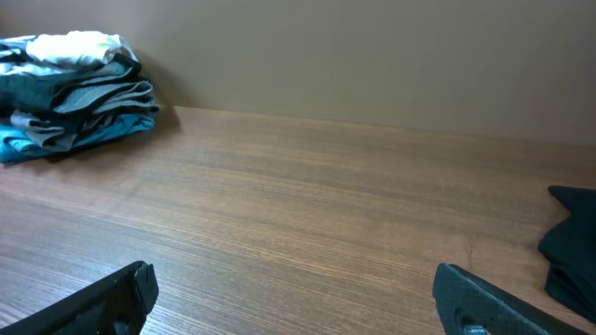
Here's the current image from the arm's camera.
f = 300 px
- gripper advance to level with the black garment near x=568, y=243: 7 inches.
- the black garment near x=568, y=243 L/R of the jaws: Right.
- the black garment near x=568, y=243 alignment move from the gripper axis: Right by 11 inches, then down by 5 inches.
